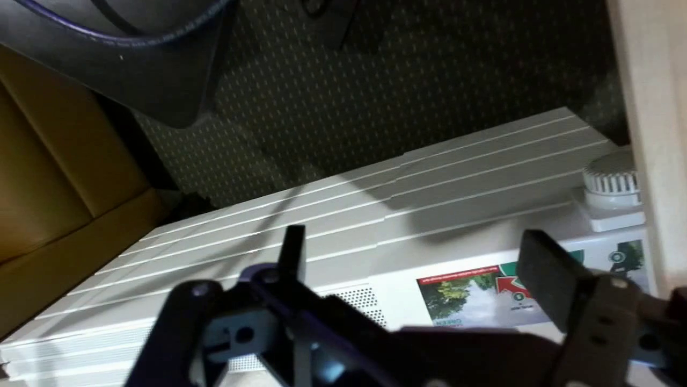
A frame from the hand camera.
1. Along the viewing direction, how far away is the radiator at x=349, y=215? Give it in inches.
It's roughly 24.6 inches from the lens.
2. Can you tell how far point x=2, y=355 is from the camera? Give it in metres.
It's about 0.684 metres away.
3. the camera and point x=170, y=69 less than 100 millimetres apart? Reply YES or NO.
NO
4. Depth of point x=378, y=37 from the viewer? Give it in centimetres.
It's 89.1 centimetres away.
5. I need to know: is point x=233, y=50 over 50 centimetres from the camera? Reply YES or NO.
YES
